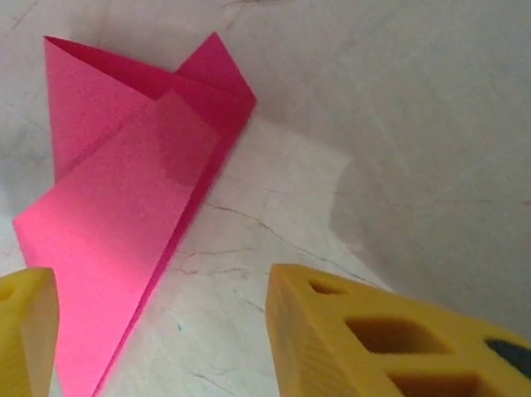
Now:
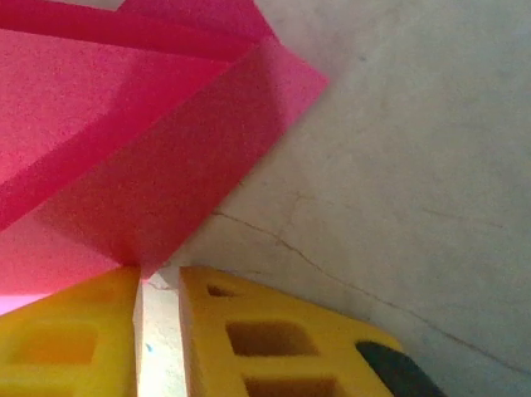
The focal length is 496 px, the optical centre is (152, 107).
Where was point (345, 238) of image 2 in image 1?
[294, 215]
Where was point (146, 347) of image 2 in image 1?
[177, 325]
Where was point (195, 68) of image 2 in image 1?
[209, 110]
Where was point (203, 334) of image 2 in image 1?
on the gripper
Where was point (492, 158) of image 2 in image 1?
[356, 157]
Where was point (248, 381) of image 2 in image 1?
on the gripper
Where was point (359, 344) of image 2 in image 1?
on the gripper
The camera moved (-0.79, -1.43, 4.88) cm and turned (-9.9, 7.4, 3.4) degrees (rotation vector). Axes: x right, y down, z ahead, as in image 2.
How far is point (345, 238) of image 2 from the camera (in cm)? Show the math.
In image 1: (294, 215)
Lens distortion: small
Without the rotation = (294, 215) rotated by (9.9, -7.4, -3.4) degrees = (228, 120)
Shift in y = 120 - 238 = -118 px
Pixels from centre = 120 - 107 = 13 px
Depth = (focal length * move down - pixels from centre * move ahead) / shift = (496 * (-1.43) - 13 * 4.88) / (-118) = (-709.28 - 63.44) / (-118) = -772.72 / (-118) = 6.5 cm
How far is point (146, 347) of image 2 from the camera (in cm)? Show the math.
In image 1: (177, 325)
Lens distortion: small
Without the rotation = (177, 325) rotated by (9.9, -7.4, -3.4) degrees = (123, 229)
Shift in y = 229 - 347 = -118 px
Pixels from centre = 229 - 107 = 122 px
Depth = (focal length * move down - pixels from centre * move ahead) / shift = (496 * (-1.43) - 122 * 4.88) / (-118) = (-709.28 - 595.36) / (-118) = -1304.64 / (-118) = 11.1 cm
